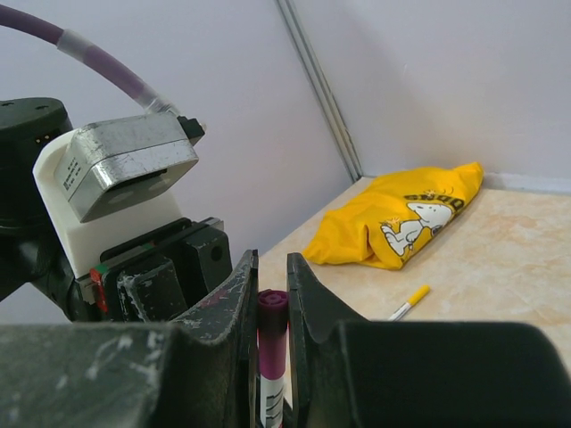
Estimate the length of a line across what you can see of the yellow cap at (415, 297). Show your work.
Actual size: about 3.9 cm
Edges: (409, 304), (427, 286)
Size in pixels = sqrt((427 - 409)^2 + (304 - 286)^2) = 25 px
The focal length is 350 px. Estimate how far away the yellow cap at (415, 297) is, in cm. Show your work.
Depth = focal length * actual size / size in pixels = 350 * 3.9 / 25 = 54.6 cm
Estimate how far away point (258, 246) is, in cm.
90.7
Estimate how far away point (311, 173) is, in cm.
95.9
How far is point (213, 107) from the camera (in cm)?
80.1
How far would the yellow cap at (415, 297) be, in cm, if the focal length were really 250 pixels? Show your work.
Depth = focal length * actual size / size in pixels = 250 * 3.9 / 25 = 39.0 cm
